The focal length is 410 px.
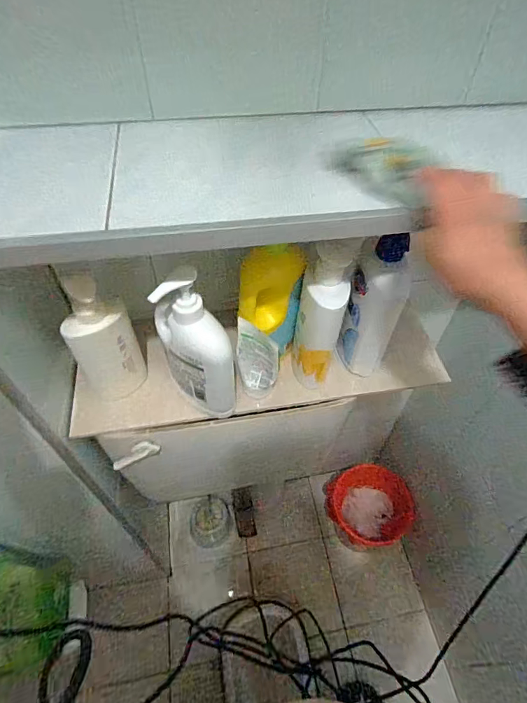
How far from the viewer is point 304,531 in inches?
55.23

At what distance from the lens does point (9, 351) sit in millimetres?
461

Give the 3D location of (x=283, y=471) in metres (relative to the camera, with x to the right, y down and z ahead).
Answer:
(0.071, 0.414, 1.436)

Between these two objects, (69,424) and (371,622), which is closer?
(69,424)

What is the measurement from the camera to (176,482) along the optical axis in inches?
55.35

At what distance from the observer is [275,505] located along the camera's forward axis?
1428mm

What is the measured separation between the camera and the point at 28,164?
41.3 centimetres

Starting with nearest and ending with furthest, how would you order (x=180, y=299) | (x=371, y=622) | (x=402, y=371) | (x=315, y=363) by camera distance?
(x=180, y=299)
(x=315, y=363)
(x=402, y=371)
(x=371, y=622)

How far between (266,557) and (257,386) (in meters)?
0.990

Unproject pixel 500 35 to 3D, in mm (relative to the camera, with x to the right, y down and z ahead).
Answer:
(344, -457, 562)

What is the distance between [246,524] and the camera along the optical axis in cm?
141.4

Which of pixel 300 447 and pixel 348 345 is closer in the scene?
pixel 348 345

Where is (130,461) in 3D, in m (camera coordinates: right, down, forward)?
(-0.200, 0.168, 0.642)

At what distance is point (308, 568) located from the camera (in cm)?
136.8

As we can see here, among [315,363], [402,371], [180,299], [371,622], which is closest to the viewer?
[180,299]

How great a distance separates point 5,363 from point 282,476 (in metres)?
1.116

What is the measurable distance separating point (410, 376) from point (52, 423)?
55.7cm

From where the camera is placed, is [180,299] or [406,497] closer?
[180,299]

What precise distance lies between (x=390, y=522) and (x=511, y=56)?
1.228 meters

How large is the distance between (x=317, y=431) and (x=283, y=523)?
0.325 m

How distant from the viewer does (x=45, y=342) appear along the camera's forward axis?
50.3 cm

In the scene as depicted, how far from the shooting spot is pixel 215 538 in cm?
140.6

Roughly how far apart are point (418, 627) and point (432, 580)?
5.47 inches
